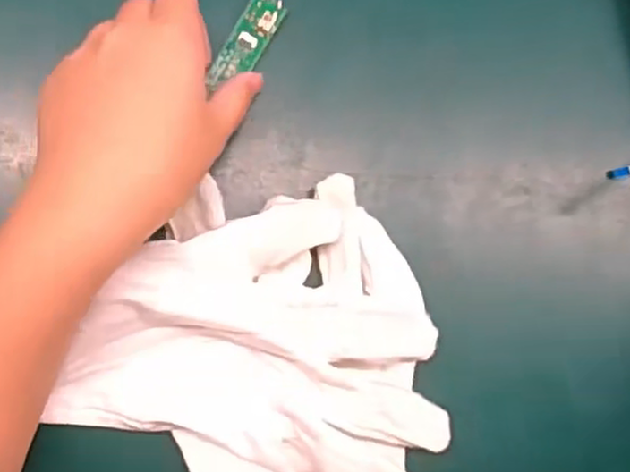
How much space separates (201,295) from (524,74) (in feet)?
0.604

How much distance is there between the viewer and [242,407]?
0.967ft

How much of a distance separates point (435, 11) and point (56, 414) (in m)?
0.253

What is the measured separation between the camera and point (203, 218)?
0.996 feet

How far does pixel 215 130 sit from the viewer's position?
0.890 ft

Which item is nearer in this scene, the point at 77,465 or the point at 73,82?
the point at 73,82

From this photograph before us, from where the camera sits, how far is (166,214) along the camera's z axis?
0.257 m

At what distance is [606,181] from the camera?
1.142 ft

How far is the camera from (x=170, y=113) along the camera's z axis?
25.0 centimetres

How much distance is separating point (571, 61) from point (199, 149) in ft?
0.620

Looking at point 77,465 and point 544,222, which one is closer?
point 77,465

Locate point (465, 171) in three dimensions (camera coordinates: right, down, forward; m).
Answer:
(0.065, -0.030, 0.335)

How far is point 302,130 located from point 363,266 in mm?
68

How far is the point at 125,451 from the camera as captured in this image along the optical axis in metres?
0.312

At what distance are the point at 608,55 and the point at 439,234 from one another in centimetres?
11.4

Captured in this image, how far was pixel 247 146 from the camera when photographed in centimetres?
31.9

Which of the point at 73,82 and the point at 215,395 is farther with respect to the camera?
the point at 215,395

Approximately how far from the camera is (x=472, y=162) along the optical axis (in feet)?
1.104

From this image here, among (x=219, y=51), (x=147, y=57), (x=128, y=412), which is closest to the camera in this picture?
(x=147, y=57)

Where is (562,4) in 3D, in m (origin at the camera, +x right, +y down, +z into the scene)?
(0.112, -0.110, 0.356)

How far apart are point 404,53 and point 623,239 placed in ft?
0.420

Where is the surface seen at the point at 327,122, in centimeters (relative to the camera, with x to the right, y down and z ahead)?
(0.4, -5.3, 32.7)

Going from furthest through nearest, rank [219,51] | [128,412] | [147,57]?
[219,51] → [128,412] → [147,57]
